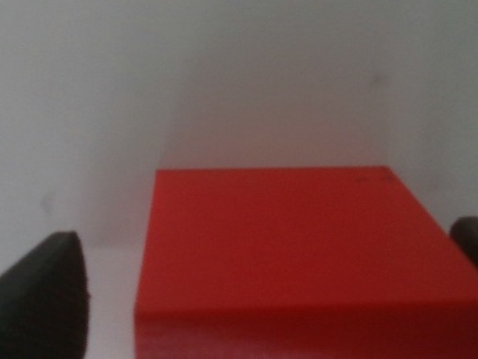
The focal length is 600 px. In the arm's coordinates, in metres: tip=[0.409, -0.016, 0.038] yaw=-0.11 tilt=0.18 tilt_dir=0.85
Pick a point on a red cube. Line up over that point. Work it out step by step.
Red cube: at (309, 259)
Spot straight below the gripper: (265, 222)
Offset right in the image ≈ 0.003 m
Offset up in the image ≈ 0.011 m (as if seen from straight overhead; perspective puts the point's pixel below the landing spot)
Image right, in the arm's axes = (cos(yaw), sin(yaw)) = (cos(-0.11), sin(-0.11)) = (0.994, -0.110)
Image up, in the arm's axes = (-sin(yaw), cos(yaw)) = (0.110, 0.994)
Move = offset right * image right + offset up * image up = 0.003 * (0.994, -0.110) + 0.011 * (0.110, 0.994) = (0.004, 0.011) m
Goal = tip + move = (0.409, -0.016) + (0.004, 0.011) = (0.413, -0.005) m
Length of the move = sqrt(0.004^2 + 0.011^2) = 0.012 m
Lined up already (within 0.02 m)? 0.012 < 0.02, so yes
